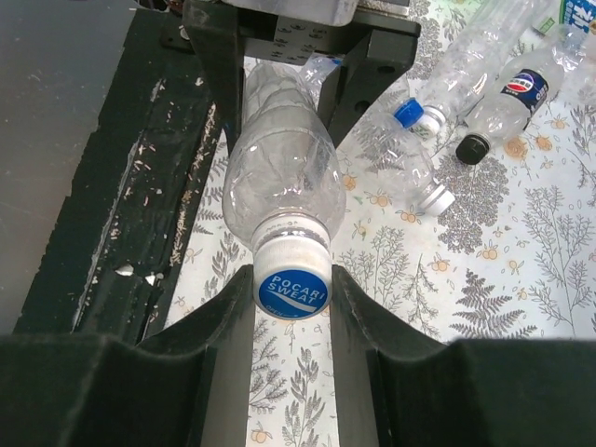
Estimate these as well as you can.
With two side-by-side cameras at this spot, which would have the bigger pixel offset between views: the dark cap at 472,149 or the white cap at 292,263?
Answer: the white cap
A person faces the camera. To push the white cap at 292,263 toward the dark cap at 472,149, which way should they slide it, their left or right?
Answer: left
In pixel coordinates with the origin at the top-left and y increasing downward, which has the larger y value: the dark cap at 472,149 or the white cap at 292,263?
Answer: the white cap
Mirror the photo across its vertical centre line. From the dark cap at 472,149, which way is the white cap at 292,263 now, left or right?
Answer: right
